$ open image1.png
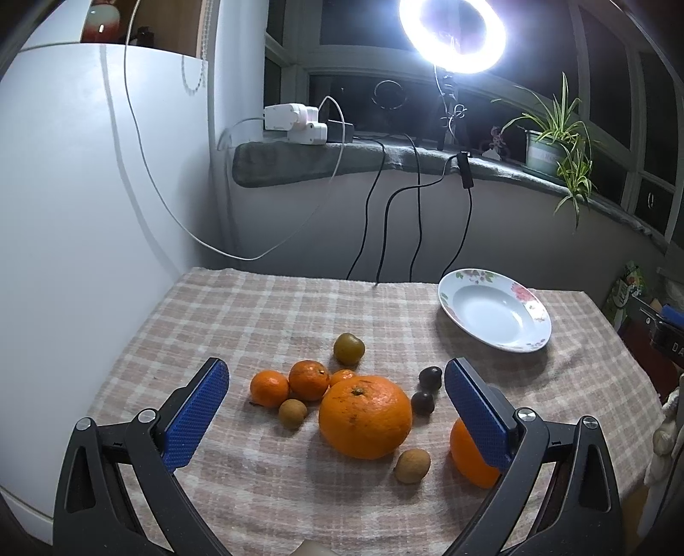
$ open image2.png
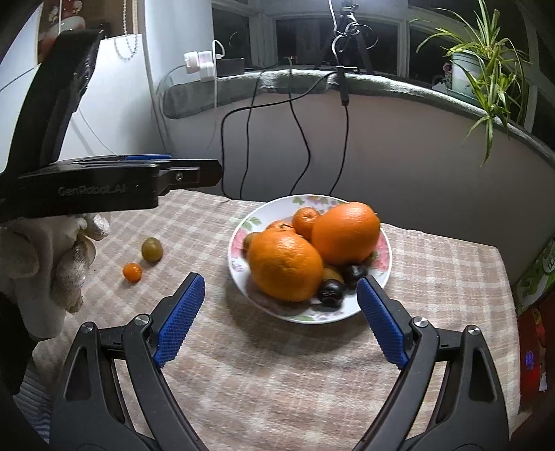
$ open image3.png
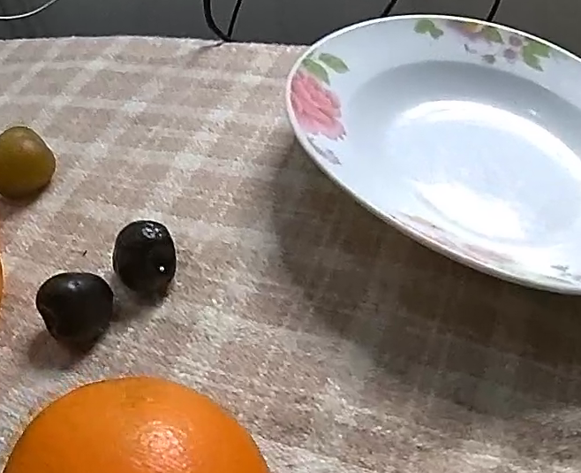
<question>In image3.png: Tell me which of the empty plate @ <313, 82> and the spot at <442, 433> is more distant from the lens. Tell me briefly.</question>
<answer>Farther: the empty plate @ <313, 82></answer>
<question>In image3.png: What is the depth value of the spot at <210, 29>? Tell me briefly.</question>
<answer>Roughly 48.0 cm.</answer>
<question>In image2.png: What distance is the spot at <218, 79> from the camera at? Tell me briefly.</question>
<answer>36.3 cm, roughly.</answer>
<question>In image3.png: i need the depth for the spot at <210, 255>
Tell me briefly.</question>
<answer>It's about 20.1 cm away.</answer>
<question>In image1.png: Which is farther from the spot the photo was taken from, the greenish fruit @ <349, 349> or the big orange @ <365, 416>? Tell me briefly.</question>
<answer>I'd go with the greenish fruit.</answer>
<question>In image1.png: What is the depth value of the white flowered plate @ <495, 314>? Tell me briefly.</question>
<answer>It's 33.0 cm away.</answer>
